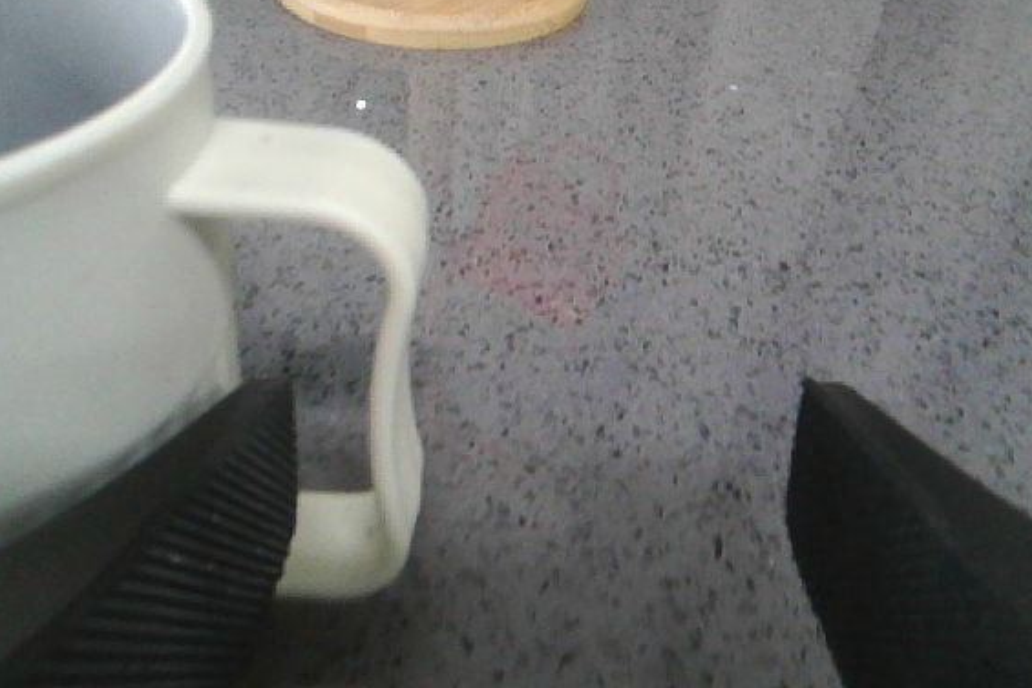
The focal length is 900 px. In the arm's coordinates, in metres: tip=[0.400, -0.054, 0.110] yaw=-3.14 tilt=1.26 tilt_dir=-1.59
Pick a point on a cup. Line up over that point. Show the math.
Cup: at (108, 177)
Spot straight below the gripper: (543, 658)
Error right in the picture: about -0.048 m
Error up in the picture: about 0.000 m
Picture right, in the arm's axes = (cos(yaw), sin(yaw)) = (cos(-3.14), sin(-3.14)) = (-1.000, -0.002)
Picture up, in the arm's axes = (-sin(yaw), cos(yaw)) = (0.002, -1.000)
Move = error right * picture right + error up * picture up = -0.048 * (-1.000, -0.002) + 0.000 * (0.002, -1.000) = (0.048, 0.000) m
New position = tip + move = (0.400, -0.054) + (0.048, 0.000) = (0.448, -0.054) m
Length of the move = sqrt(0.048^2 + 0.000^2) = 0.048 m
Lined up before moving (within 0.02 m)? 0.048 >= 0.02, so no
